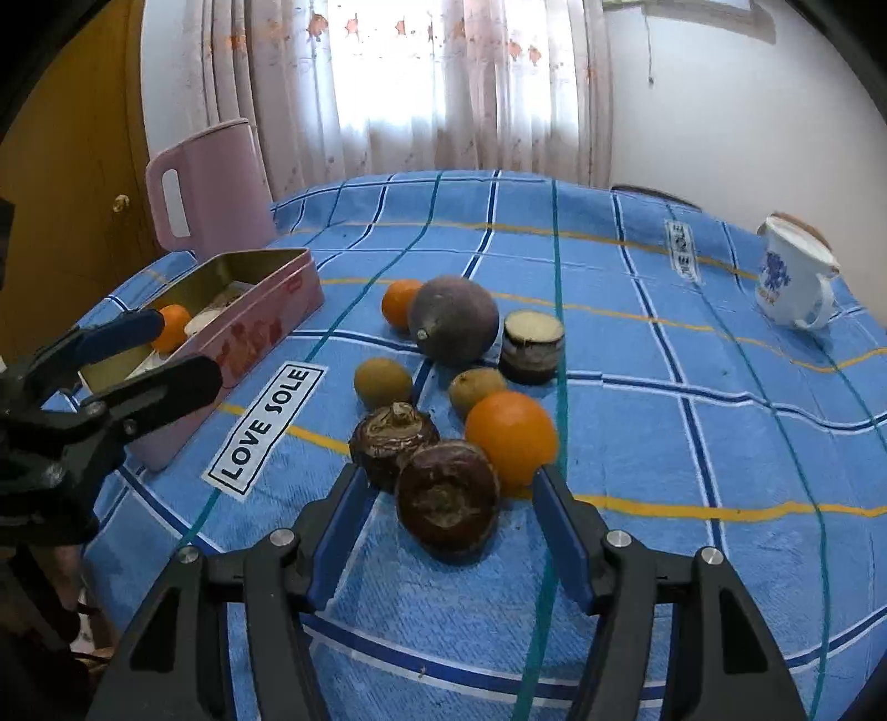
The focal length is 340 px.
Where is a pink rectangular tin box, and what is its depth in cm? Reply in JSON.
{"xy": [266, 328], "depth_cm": 21.3}
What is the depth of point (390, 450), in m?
0.129
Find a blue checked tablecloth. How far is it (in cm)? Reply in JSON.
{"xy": [693, 444], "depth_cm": 13.7}
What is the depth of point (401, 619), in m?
0.096
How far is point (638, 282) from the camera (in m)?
0.267
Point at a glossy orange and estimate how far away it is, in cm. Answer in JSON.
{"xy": [511, 436], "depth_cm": 12.4}
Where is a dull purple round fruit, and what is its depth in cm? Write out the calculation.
Pixel: (453, 319)
Endpoints: (412, 301), (494, 342)
Span in the image = √((494 - 412)² + (342 - 301)²) = 92 px
Actual span ≈ 4.9 cm
Distance from the camera = focal length × actual span / span in the image = 340 × 4.9 / 92 = 18.1 cm
